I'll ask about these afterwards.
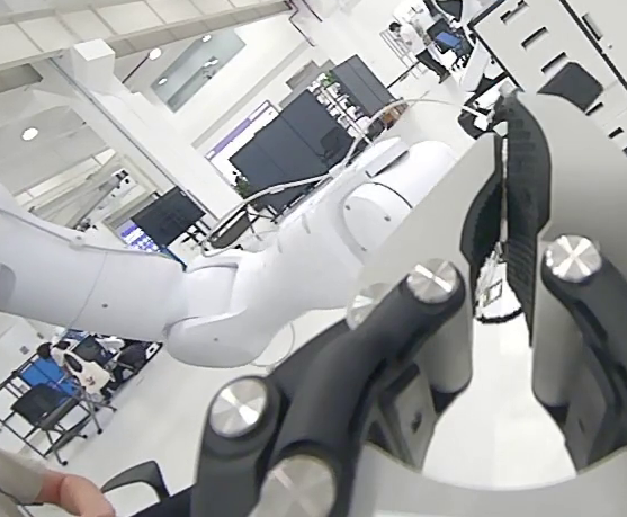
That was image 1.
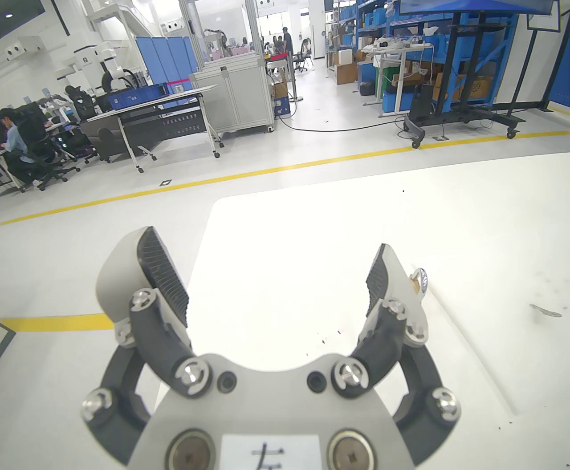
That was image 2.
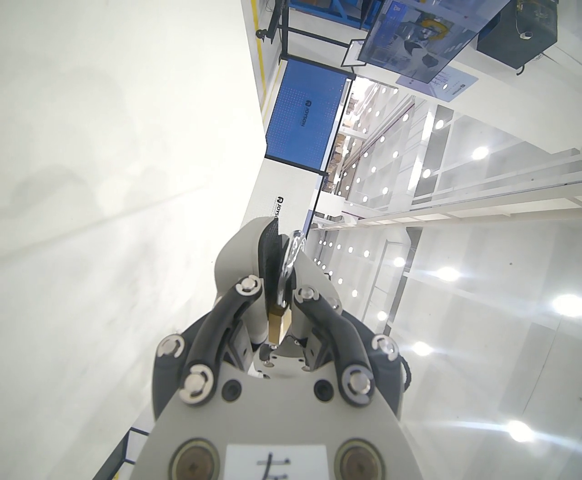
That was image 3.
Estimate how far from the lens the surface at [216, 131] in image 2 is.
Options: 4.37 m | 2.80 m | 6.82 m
2.80 m
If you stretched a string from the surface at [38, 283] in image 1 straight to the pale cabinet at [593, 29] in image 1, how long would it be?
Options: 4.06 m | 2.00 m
2.00 m
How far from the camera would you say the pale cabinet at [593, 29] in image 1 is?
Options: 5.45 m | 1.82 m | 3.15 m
1.82 m
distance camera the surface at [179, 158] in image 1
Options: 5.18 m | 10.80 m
5.18 m
